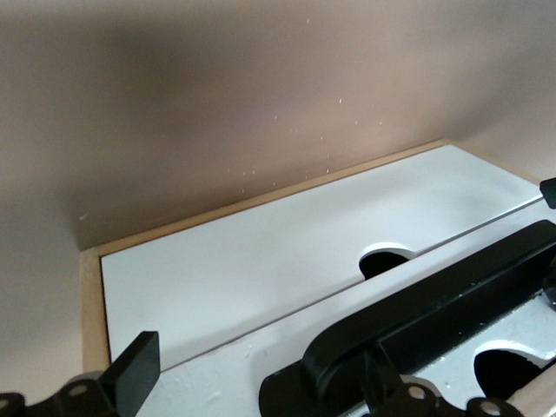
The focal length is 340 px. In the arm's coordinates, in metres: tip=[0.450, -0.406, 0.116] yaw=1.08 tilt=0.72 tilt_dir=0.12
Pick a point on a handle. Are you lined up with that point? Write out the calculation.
Handle: pixel (417, 330)
Going straight down, the gripper lands at: (189, 204)
Gap right in the image ~ 0.064 m
Gap up in the image ~ 0.010 m, ignoring height (the point only appears below the landing spot because of the viewpoint)
Image right, in the arm's axes = (cos(yaw), sin(yaw)) = (cos(1.08), sin(1.08)) = (0.471, 0.882)
Image up, in the arm's axes = (-sin(yaw), cos(yaw)) = (-0.882, 0.471)
Move = gap right * image right + gap up * image up = 0.064 * (0.471, 0.882) + 0.010 * (-0.882, 0.471) = (0.021, 0.061) m
Target = tip + move = (0.450, -0.406) + (0.021, 0.061) = (0.471, -0.345) m
Distance to move = sqrt(0.021**2 + 0.061**2) = 0.065 m
Lined up (within 0.02 m)? 0.065 >= 0.02, so no
